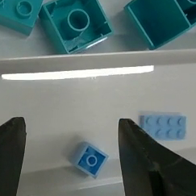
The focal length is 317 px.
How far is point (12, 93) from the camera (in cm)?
18.8
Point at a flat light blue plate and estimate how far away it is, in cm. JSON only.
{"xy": [163, 127], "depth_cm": 21.1}
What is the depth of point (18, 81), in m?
0.19
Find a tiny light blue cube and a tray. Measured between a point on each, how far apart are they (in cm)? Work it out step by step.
Tiny light blue cube: pixel (90, 160), depth ≈ 18.9 cm
Tray: pixel (151, 50), depth ≈ 19.0 cm
Gap across the image ≈ 7.5 cm
Depth gap = 19.0 − 18.9 = 0.1 cm
Distance = √(gap across the image² + depth gap²) = √(7.5² + 0.1²) = 7.5 cm
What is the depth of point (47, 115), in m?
0.19
